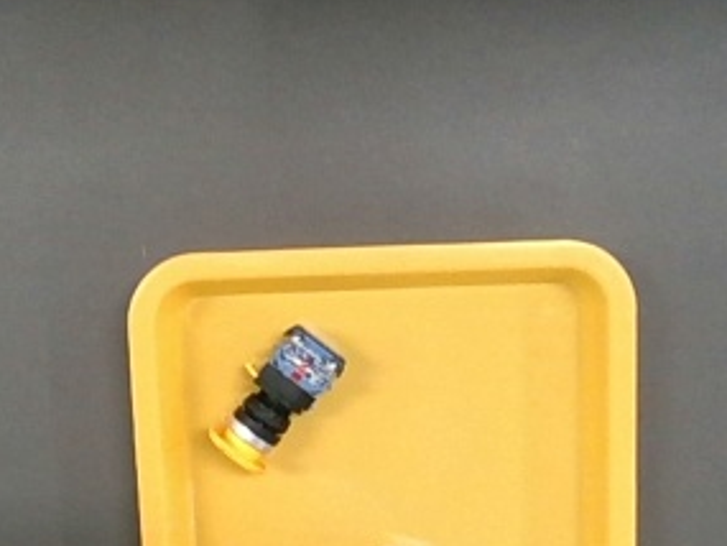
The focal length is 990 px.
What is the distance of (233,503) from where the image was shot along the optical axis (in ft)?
1.78

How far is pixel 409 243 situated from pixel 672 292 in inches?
5.72

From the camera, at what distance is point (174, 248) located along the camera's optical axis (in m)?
0.54

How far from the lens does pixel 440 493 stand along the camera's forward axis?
0.55m

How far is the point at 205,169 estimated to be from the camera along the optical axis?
21.29 inches

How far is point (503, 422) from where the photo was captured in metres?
0.55

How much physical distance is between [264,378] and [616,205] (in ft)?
0.69

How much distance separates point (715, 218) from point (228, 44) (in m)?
0.28

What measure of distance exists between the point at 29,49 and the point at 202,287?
160mm

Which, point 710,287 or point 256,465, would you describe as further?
point 710,287

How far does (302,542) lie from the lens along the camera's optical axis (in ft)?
1.79

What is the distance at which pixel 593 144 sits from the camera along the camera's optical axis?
0.55m

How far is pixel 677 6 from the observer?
21.52 inches

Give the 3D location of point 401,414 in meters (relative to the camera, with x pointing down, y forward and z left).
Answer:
(0.079, 0.545, -0.020)

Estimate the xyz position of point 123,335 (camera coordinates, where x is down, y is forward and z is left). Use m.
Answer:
(0.035, 0.542, 0.134)

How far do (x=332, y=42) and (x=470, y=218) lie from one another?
119 millimetres

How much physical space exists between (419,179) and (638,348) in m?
0.15

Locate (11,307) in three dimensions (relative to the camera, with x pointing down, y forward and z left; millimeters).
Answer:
(19, 540, 197)

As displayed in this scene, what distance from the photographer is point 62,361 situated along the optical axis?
1.777 ft
